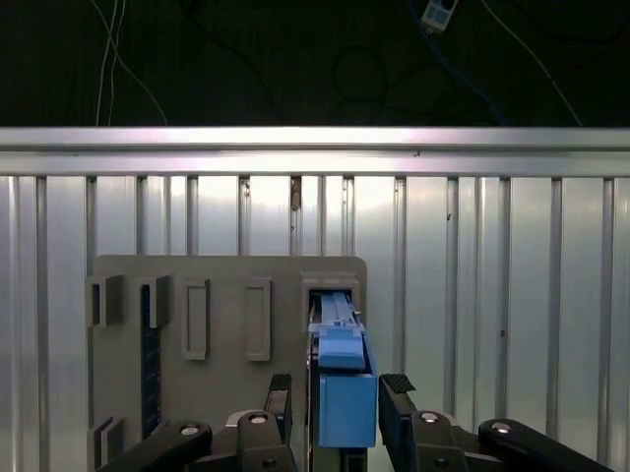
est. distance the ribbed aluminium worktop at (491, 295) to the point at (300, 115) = 89.9 cm
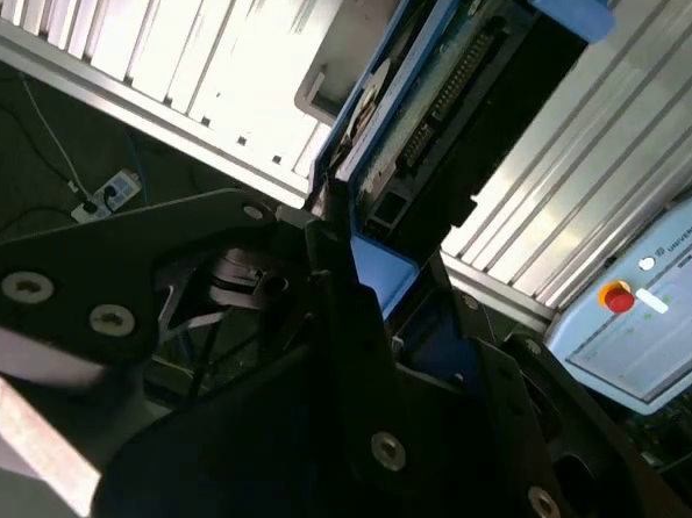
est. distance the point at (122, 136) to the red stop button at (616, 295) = 125.2 cm
